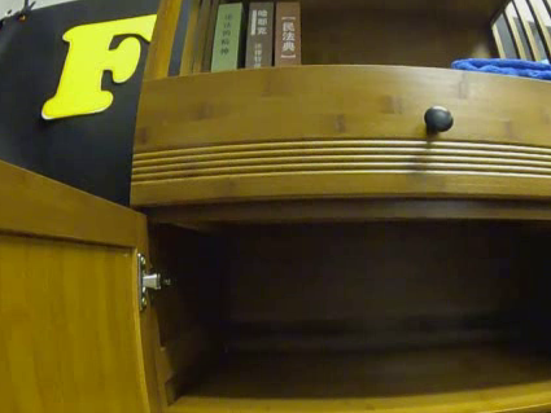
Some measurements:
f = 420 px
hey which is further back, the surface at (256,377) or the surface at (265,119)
The surface at (256,377)
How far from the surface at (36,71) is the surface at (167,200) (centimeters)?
82.3 cm
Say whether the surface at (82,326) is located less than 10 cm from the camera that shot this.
Nope
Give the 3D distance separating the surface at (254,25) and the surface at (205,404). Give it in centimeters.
66.4 cm
